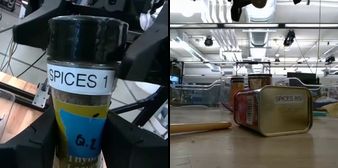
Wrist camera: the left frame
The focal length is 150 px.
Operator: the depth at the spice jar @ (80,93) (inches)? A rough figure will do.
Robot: 3 inches
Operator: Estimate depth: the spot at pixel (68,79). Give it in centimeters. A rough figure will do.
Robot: 7 centimeters
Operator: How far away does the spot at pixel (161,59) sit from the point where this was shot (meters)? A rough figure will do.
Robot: 0.12 meters
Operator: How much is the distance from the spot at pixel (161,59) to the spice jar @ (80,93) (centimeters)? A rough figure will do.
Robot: 8 centimeters
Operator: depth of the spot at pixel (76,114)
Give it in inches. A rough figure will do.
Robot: 3 inches
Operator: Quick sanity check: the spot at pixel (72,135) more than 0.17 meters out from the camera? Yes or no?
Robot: no
